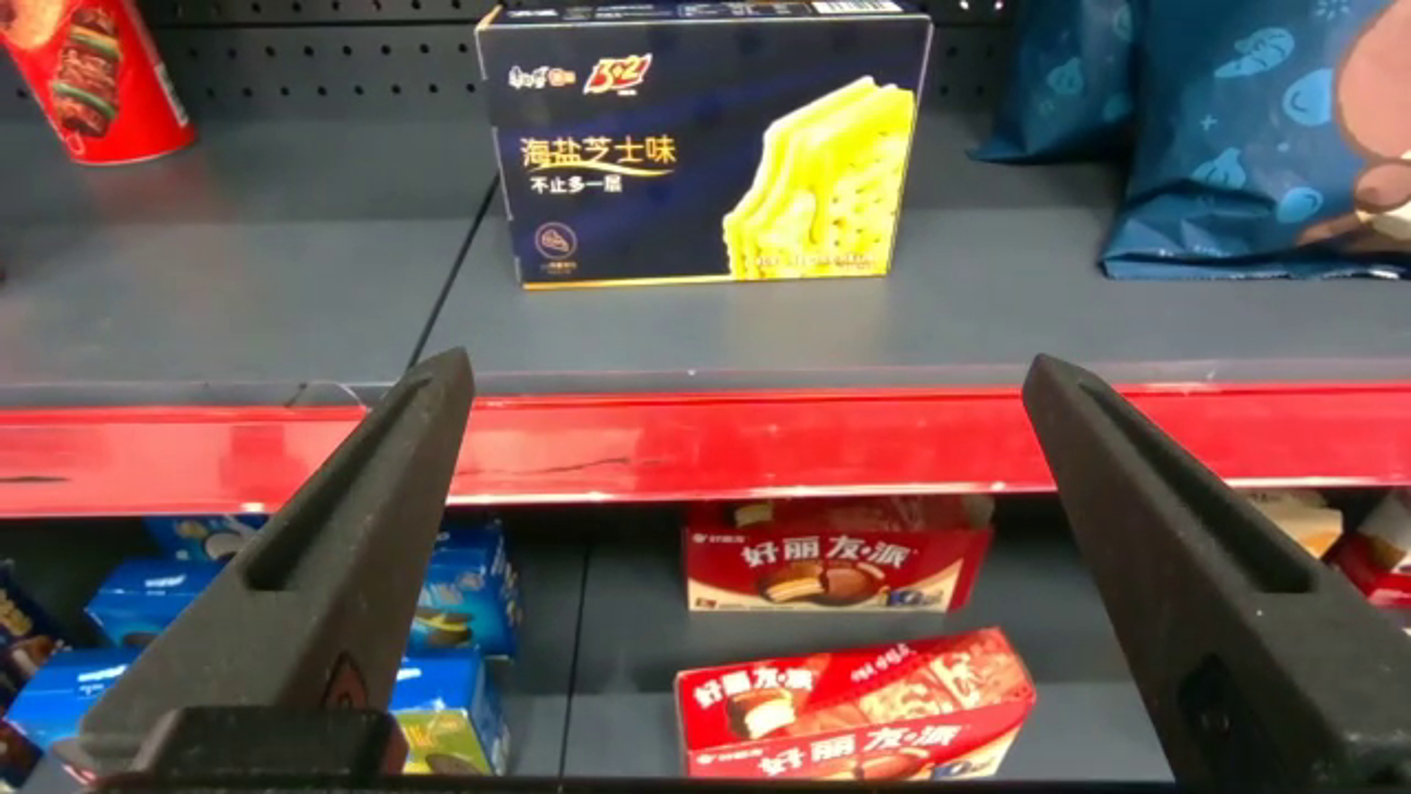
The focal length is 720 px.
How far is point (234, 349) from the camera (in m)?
0.29
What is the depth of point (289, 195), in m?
0.41
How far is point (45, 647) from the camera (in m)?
0.59
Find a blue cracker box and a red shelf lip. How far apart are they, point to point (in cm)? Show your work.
Blue cracker box: at (702, 122), depth ≈ 28.2 cm
Red shelf lip: at (810, 442), depth ≈ 27.9 cm
Gap across the image ≈ 13.2 cm
Depth gap = 28.2 − 27.9 = 0.3 cm
Straight-line distance = √(gap across the image² + depth gap²) = √(13.2² + 0.3²) = 13.2 cm
